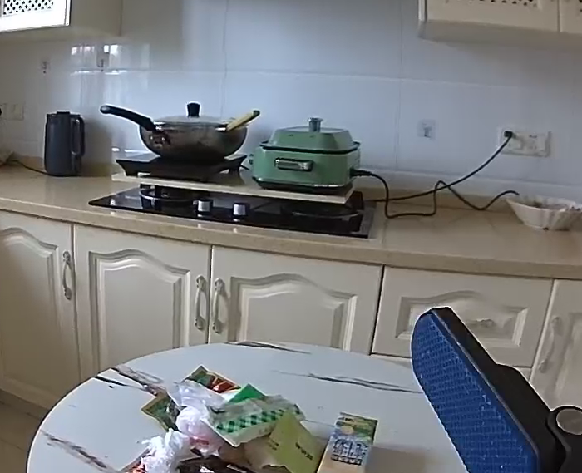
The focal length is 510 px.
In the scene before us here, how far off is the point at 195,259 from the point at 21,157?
1204 millimetres

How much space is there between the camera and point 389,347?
1.214 meters

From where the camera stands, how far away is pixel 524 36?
1.313m

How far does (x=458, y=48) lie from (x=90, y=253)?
131.7cm

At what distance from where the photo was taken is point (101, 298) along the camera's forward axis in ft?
4.439

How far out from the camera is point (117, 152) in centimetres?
185.7

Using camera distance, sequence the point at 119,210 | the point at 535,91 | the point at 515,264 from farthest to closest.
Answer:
the point at 535,91
the point at 119,210
the point at 515,264

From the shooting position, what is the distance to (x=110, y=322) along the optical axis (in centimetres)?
136.6

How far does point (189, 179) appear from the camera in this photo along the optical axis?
1.352 metres

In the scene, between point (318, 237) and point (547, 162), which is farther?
point (547, 162)

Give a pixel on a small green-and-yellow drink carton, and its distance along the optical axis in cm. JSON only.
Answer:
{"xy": [349, 459], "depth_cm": 52.4}

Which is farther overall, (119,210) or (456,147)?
(456,147)

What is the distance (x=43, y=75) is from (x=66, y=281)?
1.011 metres

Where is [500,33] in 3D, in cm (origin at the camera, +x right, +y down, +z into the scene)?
(62.8, -55.0, 131.4)

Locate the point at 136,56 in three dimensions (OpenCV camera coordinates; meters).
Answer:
(-0.569, -0.674, 1.772)

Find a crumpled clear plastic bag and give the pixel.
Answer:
(179, 438)

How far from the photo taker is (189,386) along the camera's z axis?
628mm

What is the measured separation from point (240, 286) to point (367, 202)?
59.5cm

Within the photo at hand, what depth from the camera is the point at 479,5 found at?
121.1cm
